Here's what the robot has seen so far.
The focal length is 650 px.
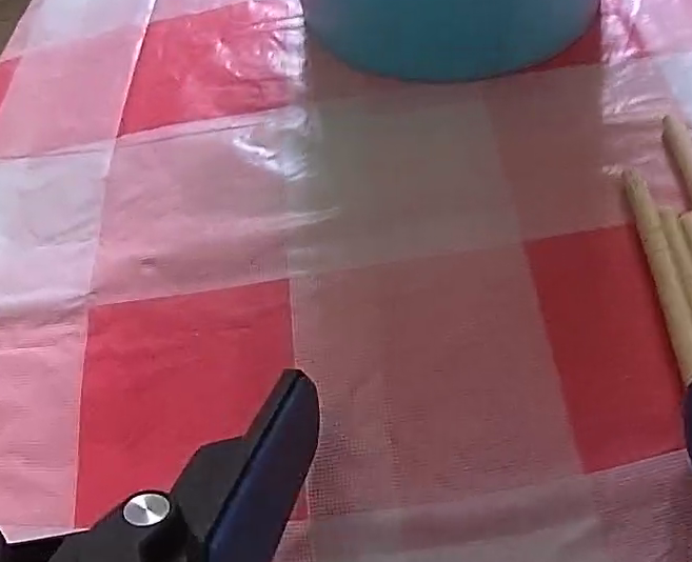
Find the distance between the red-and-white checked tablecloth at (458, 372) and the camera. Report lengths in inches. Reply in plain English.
Its depth is about 5.4 inches.
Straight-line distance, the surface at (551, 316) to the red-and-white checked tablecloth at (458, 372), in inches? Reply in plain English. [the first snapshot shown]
Looks like 1.0 inches.
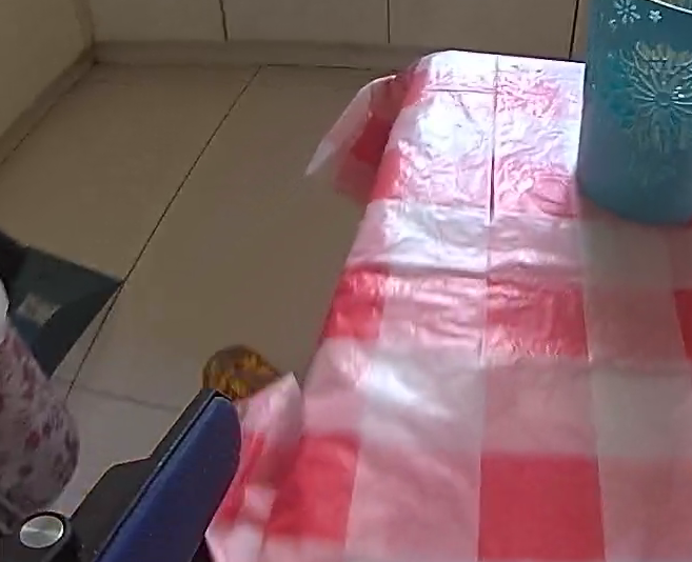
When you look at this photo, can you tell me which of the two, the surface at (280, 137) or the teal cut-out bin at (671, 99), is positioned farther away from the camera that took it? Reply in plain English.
My answer is the surface at (280, 137).
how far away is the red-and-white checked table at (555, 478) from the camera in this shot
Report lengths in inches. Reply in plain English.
11.0 inches or so.
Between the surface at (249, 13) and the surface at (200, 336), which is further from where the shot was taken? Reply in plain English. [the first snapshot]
That's the surface at (249, 13).
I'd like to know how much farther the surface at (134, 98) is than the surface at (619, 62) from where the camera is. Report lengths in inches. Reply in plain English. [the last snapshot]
Approximately 41.1 inches.
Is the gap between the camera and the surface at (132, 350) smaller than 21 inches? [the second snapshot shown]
No.
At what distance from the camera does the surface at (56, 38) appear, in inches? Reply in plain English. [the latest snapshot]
51.7 inches, roughly.
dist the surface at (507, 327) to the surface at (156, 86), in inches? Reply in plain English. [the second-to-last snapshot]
~5.3 inches
